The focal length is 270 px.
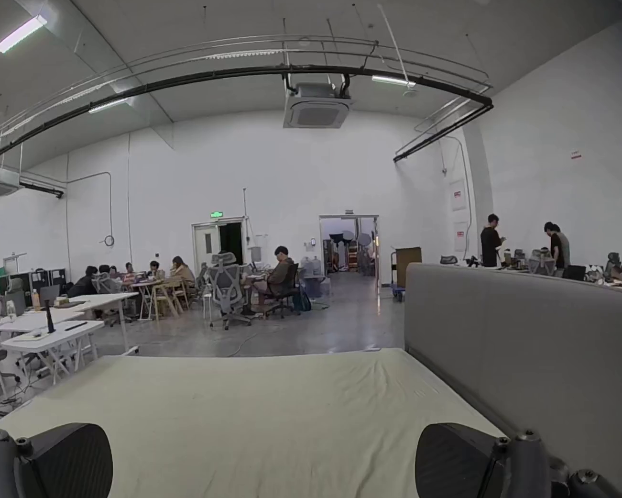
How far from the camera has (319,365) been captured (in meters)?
1.363

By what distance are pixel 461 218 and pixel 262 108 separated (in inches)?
258.85

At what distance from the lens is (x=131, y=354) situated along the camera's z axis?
8.378ft

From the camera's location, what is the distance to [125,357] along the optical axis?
4.490 feet

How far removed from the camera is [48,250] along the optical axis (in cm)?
620.2

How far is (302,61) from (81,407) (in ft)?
20.966

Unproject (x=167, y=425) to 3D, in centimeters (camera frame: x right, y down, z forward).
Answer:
(-50.7, 62.9, 73.8)

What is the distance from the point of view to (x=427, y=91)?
635.3 cm

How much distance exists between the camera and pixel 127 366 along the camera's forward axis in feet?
4.037

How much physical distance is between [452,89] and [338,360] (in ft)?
15.348

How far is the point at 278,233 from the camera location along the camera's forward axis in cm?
739.7

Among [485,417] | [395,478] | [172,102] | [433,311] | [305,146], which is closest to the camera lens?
[395,478]

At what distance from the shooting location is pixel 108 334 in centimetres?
341.3

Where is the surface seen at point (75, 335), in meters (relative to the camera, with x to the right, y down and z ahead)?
(-1.311, 0.439, 1.067)

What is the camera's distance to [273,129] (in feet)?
24.452

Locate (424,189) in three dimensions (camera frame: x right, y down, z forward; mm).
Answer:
(3564, -1911, 8059)

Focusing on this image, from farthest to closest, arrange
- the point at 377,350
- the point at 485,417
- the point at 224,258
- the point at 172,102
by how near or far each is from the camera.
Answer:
the point at 172,102 → the point at 224,258 → the point at 377,350 → the point at 485,417

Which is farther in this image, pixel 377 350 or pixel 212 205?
pixel 212 205

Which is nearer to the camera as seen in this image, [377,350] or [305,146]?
[377,350]

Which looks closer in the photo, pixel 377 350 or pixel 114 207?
pixel 377 350

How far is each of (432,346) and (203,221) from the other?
22.919ft

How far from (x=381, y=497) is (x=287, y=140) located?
26.243ft

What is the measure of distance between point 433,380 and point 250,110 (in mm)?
8124
